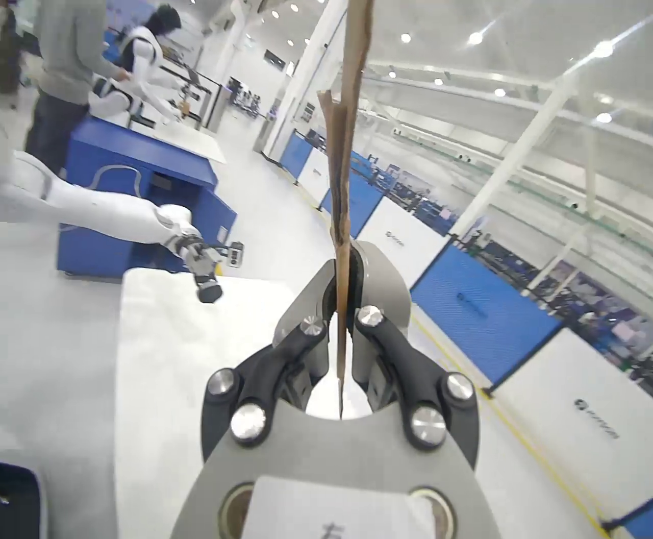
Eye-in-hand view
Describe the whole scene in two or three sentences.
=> A grey and black gripper holds a thin, upright brown piece that looks like cardboard above a white table. To the left, a white robot arm reaches over the table near a blue cabinet, with people or robots behind it. Blue and white partition panels line the right side of a large, brightly lit hall.
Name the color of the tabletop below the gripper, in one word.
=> White
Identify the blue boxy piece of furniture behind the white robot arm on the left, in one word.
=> Cabinet
how far the tabletop located at (168, 357) from the spot at pixel (488, 83)
[centimetres]
=> 583 centimeters
